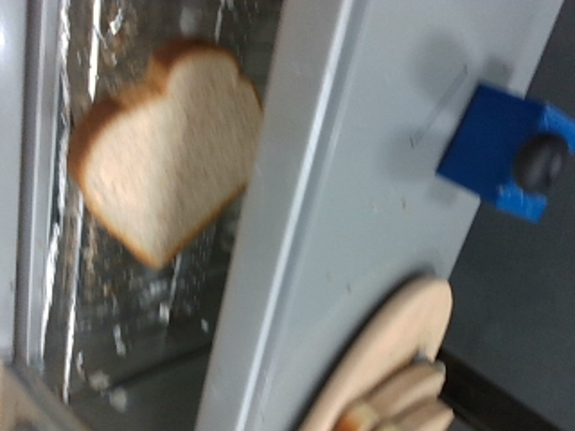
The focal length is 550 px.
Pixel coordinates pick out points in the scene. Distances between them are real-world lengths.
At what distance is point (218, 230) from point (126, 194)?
16.3cm

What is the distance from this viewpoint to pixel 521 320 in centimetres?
49.6

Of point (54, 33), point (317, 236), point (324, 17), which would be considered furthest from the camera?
point (54, 33)

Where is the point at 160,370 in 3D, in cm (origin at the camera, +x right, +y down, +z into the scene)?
(-9.4, 11.0, 38.6)

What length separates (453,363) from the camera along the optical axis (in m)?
0.383

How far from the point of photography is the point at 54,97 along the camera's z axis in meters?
0.292

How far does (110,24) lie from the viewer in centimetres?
31.6

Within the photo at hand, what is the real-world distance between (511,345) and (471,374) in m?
0.152

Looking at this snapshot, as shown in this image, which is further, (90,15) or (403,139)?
(90,15)

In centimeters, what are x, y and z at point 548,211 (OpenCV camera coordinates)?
(21.4, -0.2, 46.9)

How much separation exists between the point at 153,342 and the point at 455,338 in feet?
0.966

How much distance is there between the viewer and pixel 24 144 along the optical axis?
305 millimetres

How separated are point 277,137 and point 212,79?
0.292ft

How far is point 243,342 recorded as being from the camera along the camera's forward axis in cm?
24.7

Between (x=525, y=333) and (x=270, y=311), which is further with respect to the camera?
(x=525, y=333)

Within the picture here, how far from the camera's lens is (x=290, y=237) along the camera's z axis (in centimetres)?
22.2

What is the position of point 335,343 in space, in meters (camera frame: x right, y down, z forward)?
(0.021, 0.069, 0.290)

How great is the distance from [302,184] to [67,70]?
0.511ft

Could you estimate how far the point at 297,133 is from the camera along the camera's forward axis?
20.6 cm

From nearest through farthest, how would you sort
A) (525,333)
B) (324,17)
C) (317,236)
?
1. (324,17)
2. (317,236)
3. (525,333)

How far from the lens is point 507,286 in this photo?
0.500 metres

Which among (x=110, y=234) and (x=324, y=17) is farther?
(x=110, y=234)

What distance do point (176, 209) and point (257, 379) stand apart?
10.6 centimetres
